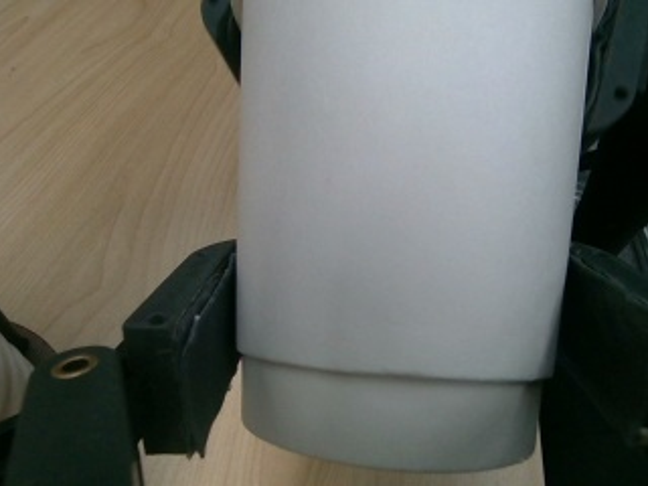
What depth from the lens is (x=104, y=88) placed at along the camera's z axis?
0.332 metres

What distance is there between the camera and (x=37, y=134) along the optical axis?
0.296 meters

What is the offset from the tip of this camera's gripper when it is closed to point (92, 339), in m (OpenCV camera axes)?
(-0.132, 0.041, 0.113)

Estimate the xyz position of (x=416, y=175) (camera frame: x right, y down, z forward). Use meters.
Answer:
(0.013, -0.010, 0.062)

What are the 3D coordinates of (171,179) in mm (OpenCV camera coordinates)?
(-100, -42, 294)

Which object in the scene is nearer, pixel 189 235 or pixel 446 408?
pixel 446 408

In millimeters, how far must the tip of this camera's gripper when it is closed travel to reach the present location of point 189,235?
186

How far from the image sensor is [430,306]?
0.065 metres

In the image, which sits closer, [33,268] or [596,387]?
[596,387]

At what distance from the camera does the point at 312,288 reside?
0.069 m

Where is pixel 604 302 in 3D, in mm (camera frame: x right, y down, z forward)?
(46, 10, 69)

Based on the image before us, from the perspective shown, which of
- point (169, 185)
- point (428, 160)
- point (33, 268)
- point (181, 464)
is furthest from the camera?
point (169, 185)

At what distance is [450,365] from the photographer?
6.5 centimetres

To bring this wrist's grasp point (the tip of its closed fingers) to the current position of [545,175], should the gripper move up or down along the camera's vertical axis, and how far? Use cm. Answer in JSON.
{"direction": "up", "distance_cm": 1.8}

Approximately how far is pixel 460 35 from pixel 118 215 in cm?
25.5

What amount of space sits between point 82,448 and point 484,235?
57 millimetres

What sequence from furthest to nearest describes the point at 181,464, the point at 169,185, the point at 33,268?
the point at 169,185
the point at 33,268
the point at 181,464

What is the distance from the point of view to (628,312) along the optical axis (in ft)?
0.209

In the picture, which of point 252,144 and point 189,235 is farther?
point 189,235

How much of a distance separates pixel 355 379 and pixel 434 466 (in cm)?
1.9

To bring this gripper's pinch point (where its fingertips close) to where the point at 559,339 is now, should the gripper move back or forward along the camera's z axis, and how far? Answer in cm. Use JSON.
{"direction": "back", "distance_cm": 3.2}

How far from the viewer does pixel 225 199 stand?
292mm

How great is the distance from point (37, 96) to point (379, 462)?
0.351 m

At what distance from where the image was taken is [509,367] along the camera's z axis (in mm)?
67

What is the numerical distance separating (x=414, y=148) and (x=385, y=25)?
18 mm

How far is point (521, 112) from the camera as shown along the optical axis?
63 mm
